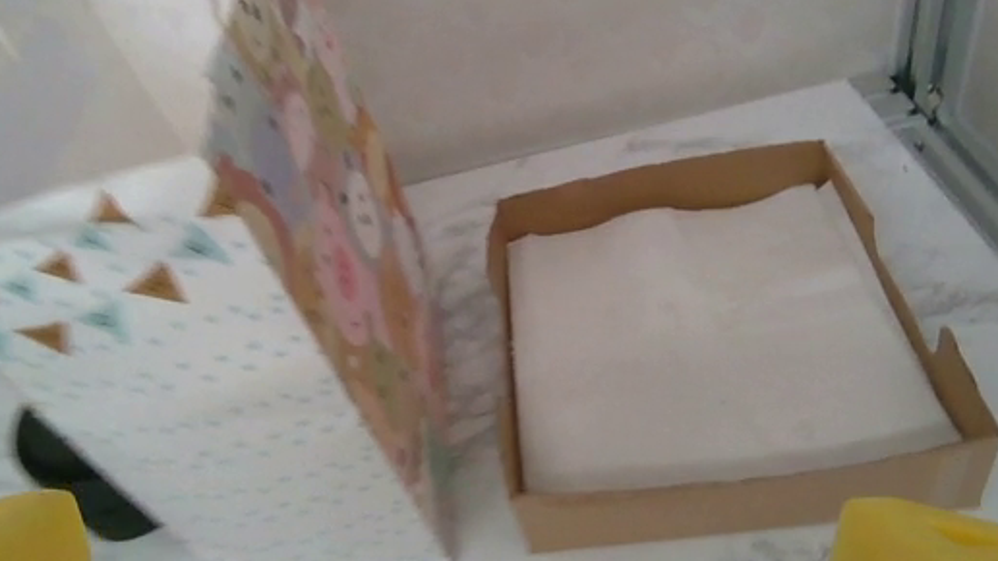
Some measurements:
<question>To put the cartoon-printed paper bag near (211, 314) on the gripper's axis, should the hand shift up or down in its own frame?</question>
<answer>down</answer>
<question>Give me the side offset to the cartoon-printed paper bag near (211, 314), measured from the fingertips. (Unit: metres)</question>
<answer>left by 0.079</answer>
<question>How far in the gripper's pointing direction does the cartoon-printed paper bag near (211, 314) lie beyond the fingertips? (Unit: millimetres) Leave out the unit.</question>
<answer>139</answer>
